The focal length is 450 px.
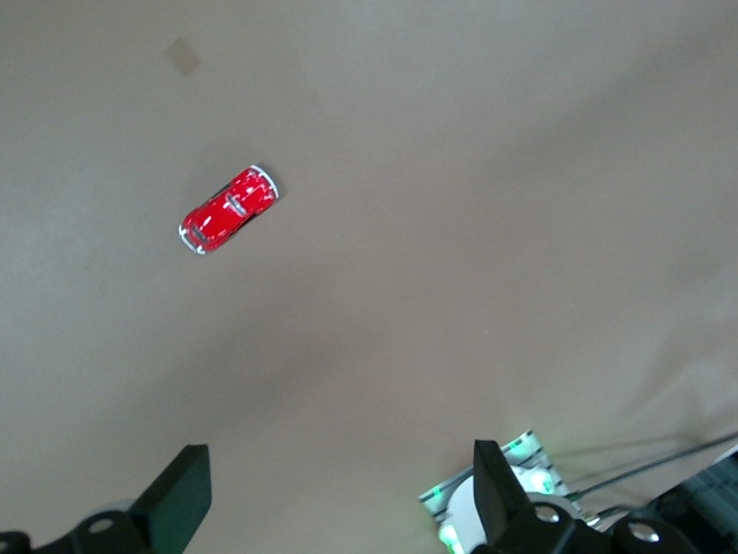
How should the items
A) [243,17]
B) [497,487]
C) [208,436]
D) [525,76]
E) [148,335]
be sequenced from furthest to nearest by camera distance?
1. [208,436]
2. [148,335]
3. [525,76]
4. [243,17]
5. [497,487]

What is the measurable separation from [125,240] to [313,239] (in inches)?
8.23

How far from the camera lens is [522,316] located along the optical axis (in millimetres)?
598

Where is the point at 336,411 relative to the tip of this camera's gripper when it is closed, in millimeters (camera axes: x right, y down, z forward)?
(-39, 113, 440)

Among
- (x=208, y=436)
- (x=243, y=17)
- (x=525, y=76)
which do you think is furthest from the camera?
(x=208, y=436)

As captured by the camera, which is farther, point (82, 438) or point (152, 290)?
point (82, 438)

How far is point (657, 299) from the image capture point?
2.035 ft

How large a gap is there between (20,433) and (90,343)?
15.5cm

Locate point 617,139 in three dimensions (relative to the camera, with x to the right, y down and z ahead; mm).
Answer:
(297, -173, 537)

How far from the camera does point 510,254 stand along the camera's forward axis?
566 millimetres

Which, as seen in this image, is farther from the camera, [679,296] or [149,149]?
[679,296]

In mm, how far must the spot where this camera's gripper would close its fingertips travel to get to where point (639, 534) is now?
98

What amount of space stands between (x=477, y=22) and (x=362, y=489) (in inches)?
24.53

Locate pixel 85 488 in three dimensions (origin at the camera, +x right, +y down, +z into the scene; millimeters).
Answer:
(-381, 275, 589)

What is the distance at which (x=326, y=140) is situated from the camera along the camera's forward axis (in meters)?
0.49

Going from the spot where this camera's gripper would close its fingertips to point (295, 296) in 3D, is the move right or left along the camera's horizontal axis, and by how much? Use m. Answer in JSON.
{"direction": "left", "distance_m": 0.083}

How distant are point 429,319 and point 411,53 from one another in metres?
0.31

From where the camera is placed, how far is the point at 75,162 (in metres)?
0.47

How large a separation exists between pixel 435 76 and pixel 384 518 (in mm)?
617

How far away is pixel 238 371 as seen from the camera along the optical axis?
22.29 inches

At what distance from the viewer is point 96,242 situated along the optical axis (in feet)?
1.62

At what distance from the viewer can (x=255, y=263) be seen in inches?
20.71

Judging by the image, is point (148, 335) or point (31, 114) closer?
point (31, 114)

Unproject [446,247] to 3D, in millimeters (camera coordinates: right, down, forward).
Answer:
(91, -42, 552)

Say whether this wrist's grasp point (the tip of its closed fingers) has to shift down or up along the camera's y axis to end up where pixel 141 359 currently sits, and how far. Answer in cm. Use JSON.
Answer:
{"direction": "down", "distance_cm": 3.3}

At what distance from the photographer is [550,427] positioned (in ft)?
2.19

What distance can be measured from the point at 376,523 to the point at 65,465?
43.8 cm
